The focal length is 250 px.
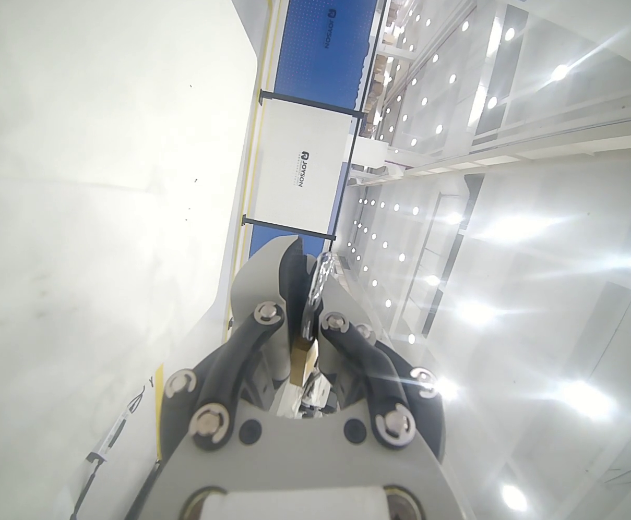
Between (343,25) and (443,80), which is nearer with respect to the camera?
(343,25)

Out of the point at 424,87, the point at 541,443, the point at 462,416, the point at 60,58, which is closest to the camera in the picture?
the point at 60,58

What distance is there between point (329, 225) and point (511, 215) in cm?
286.2

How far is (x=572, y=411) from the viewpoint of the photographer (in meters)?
2.462

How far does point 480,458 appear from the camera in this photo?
3.463m

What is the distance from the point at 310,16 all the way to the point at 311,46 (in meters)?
0.272

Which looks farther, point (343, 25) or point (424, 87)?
point (424, 87)

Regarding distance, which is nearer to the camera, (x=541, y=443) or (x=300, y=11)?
(x=300, y=11)

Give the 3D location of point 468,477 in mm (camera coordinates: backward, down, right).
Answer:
(-3578, 3317, 2334)

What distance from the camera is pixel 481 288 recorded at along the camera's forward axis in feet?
13.162

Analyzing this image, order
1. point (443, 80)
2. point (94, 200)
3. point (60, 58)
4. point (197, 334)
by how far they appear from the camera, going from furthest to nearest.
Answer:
point (443, 80)
point (197, 334)
point (94, 200)
point (60, 58)

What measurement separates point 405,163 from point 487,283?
14.191ft

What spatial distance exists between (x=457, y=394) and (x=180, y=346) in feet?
14.455

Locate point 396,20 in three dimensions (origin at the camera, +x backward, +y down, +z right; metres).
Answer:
(-6.554, -6.644, 2.264)

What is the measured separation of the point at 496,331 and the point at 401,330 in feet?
8.702

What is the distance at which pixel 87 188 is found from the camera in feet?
0.644

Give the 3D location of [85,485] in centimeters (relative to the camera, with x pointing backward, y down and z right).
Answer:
(-104.4, 109.2, -111.2)

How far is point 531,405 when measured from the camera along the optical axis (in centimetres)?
294.9

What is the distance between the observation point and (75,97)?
0.163 metres

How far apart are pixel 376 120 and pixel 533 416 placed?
26.891ft

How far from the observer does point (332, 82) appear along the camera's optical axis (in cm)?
257.4

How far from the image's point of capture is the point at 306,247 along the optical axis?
3.145 m

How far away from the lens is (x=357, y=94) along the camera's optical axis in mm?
2599
